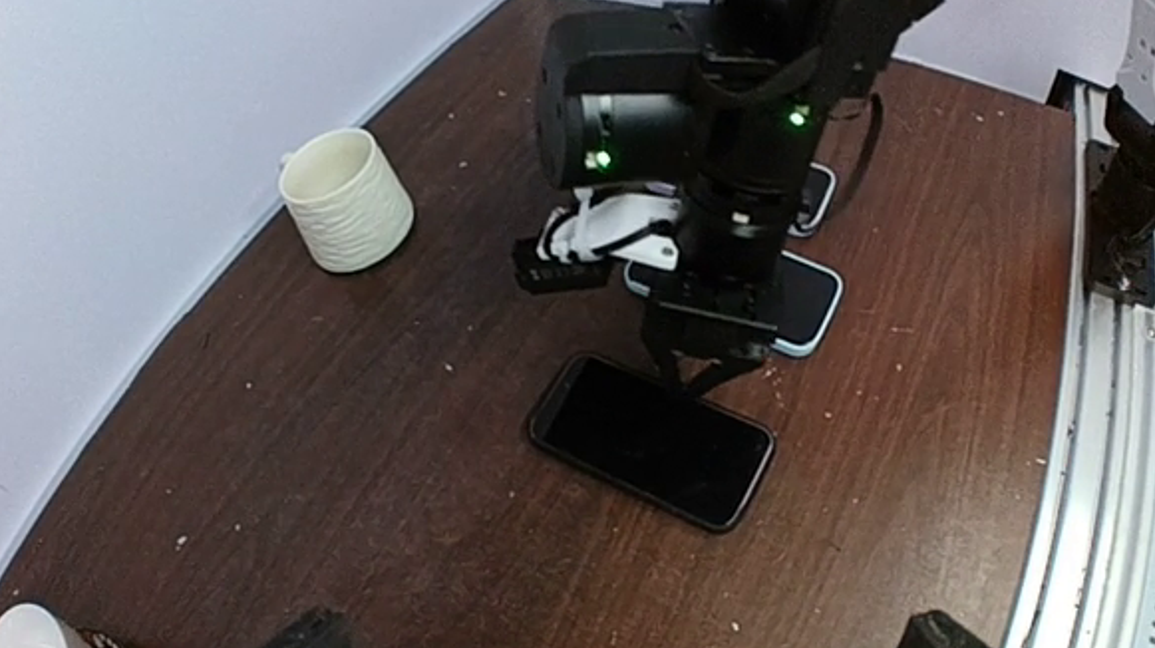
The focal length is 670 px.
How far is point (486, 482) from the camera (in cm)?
41.9
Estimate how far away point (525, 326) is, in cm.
49.0
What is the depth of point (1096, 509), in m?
0.35
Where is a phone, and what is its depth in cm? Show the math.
Position in the image: (674, 450)
Edges: (549, 388), (757, 488)
Apparent size = √((757 − 549)² + (488 − 388)²) = 231 px
Real size ≈ 15.3 cm
Distance from the camera = focal length × real size ÷ apparent size = 670 × 15.3 ÷ 231 = 44.4 cm
